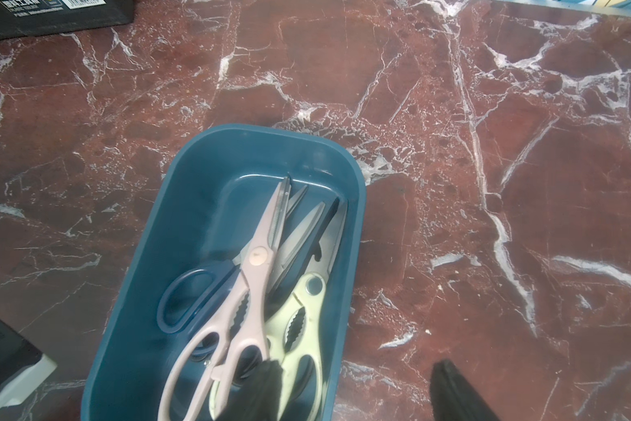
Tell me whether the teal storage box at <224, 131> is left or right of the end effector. Left.
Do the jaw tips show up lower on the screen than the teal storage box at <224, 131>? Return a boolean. True.
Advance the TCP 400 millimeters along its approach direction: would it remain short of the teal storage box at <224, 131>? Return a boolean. False
